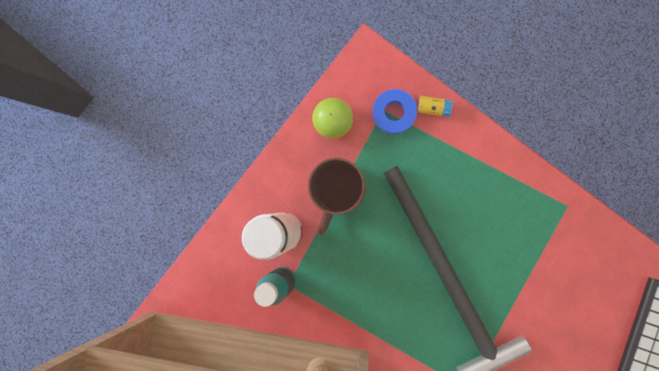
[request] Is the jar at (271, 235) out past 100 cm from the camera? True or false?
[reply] false
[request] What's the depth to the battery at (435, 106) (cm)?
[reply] 69.5 cm
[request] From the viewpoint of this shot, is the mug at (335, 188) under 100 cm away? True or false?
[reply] true
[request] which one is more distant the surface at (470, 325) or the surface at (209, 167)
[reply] the surface at (209, 167)
